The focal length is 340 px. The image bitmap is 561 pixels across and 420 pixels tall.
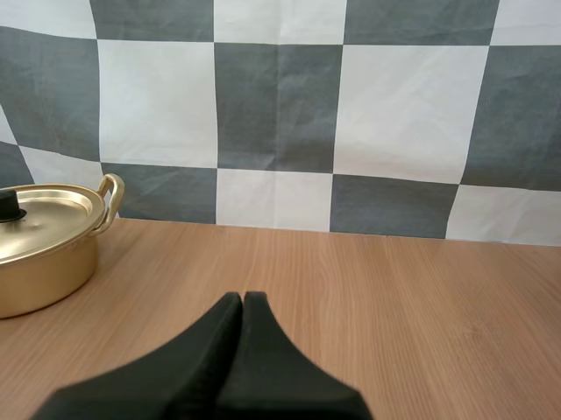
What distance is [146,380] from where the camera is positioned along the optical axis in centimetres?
5.6

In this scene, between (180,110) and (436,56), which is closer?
(436,56)

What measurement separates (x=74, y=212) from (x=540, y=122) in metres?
0.522

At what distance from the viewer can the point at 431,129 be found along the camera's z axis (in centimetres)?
40.6

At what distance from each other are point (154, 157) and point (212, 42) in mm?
167

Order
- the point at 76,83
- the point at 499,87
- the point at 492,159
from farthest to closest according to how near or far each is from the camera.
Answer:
the point at 76,83 > the point at 492,159 > the point at 499,87

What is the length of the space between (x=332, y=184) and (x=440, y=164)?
0.135 m

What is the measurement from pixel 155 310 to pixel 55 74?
34.7 centimetres

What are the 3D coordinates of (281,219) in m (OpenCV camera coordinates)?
(-0.001, 0.008, 0.470)

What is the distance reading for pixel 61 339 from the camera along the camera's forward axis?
0.289m

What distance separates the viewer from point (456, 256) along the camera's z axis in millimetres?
422

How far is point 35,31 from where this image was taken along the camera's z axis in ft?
1.396

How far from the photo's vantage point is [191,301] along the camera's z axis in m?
0.337

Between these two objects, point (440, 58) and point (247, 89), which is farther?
point (247, 89)

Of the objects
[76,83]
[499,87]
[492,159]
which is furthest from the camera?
[76,83]

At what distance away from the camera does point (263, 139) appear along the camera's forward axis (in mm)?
448

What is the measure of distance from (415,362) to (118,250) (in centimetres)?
34.6

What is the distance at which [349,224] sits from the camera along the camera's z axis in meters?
0.465

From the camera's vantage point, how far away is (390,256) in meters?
0.418

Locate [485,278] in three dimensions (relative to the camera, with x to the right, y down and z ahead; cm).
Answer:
(23.1, 7.4, 38.4)

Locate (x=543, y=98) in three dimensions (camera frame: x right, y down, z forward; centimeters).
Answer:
(28.7, -12.7, 36.9)

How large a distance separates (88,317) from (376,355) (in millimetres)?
263
